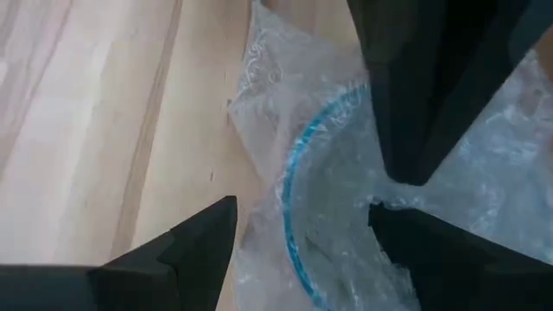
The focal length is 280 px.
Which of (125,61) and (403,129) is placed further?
(125,61)

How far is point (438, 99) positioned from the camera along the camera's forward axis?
0.06 m

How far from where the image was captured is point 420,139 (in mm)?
72

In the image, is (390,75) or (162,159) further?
(162,159)

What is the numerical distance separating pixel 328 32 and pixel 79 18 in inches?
7.06

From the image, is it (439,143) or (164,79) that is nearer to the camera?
(439,143)

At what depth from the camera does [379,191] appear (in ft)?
0.38

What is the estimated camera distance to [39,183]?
16.5 cm

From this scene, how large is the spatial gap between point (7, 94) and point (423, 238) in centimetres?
24.6

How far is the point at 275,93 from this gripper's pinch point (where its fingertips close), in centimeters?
10.2

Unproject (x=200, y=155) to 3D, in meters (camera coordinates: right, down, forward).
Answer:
(-0.049, -0.001, 0.181)

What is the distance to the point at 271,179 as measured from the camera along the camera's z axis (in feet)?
0.58

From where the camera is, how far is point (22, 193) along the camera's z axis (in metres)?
0.16

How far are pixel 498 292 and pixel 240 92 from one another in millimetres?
170

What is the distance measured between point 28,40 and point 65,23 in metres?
0.03

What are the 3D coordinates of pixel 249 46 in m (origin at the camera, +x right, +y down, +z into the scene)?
(-0.020, -0.080, 0.201)

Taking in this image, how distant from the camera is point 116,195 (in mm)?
168

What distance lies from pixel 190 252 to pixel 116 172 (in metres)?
0.14

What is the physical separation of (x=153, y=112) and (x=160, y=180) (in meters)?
0.05

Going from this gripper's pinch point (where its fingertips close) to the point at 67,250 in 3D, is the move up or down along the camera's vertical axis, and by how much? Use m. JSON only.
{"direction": "down", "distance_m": 0.035}

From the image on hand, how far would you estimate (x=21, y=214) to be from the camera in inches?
6.26

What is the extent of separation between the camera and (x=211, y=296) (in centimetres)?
7.8

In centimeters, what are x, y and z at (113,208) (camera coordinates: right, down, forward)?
(-9.7, 3.1, 16.6)

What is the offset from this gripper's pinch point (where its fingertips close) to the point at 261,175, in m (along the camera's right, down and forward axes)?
(-0.021, -0.006, 0.070)

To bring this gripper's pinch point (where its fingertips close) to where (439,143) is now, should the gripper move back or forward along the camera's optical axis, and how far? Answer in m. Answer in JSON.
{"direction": "back", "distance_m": 0.039}
